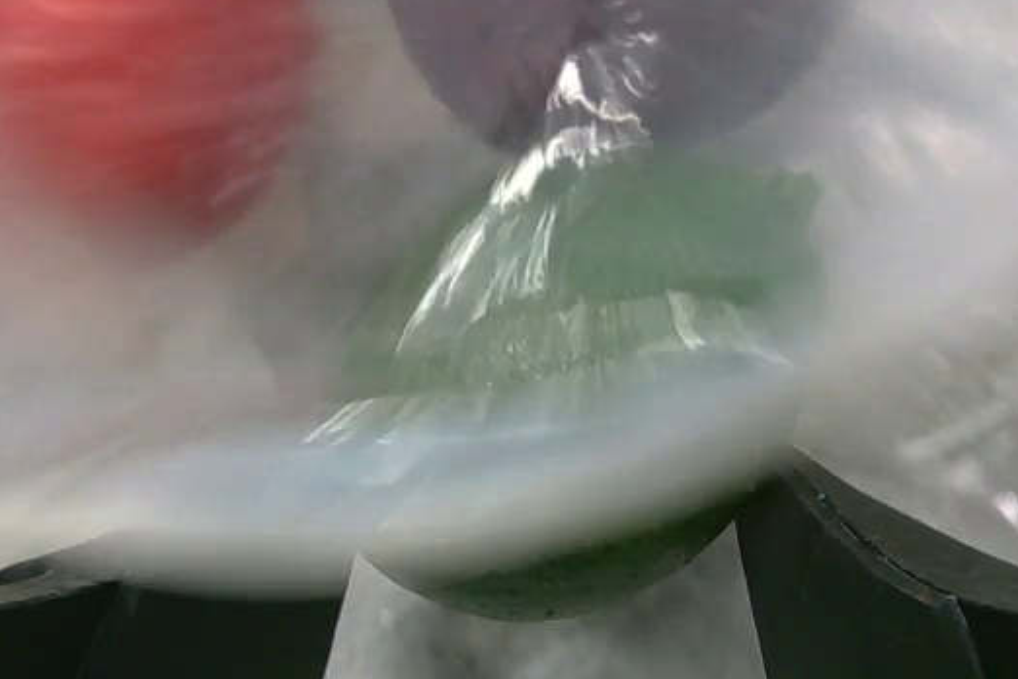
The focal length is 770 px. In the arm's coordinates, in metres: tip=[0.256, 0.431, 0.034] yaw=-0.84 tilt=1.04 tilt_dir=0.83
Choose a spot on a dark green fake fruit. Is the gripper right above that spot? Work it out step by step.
Dark green fake fruit: at (626, 242)
Where the gripper would land: (554, 443)
Offset right in the image ≈ 0.014 m
Offset up in the image ≈ 0.044 m
Image right, in the arm's axes = (cos(yaw), sin(yaw)) = (cos(-0.84), sin(-0.84)) = (0.667, -0.745)
Image up, in the arm's axes = (-sin(yaw), cos(yaw)) = (0.745, 0.667)
Move = offset right × image right + offset up × image up = 0.014 × (0.667, -0.745) + 0.044 × (0.745, 0.667) = (0.042, 0.019) m
Goal = tip + move = (0.256, 0.431) + (0.042, 0.019) = (0.298, 0.450) m
Distance to move = √(0.042² + 0.019²) = 0.046 m
Lined up (within 0.02 m)? 0.046 ≥ 0.02, so no
